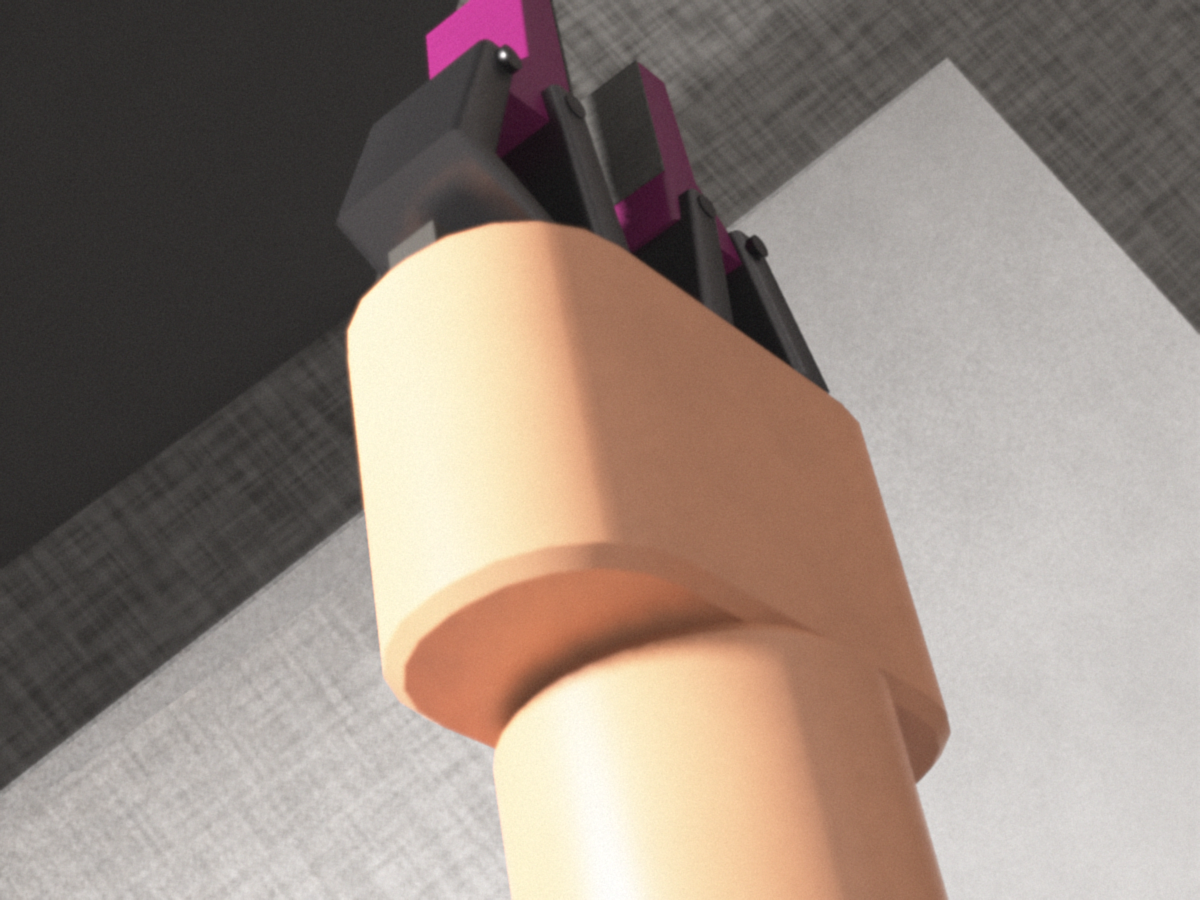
How much distance separates the camera from the point at <293, 673> in centimeters? Round it. Write numbers in words. -> sixty-four centimetres
Checking: how far is the point at <510, 331> from my camera right now in centimeters? Round it. Write numbers in words. -> twenty-six centimetres
Find the distance between the point at <613, 166> and the camera. (Unit: centimeters) Round it. Write numbers in words. -> thirty-five centimetres
Next, the distance between the point at <351, 477> and the point at <510, 331>. (Unit: centimeters) Round it. Write numbers in words. -> one hundred sixteen centimetres
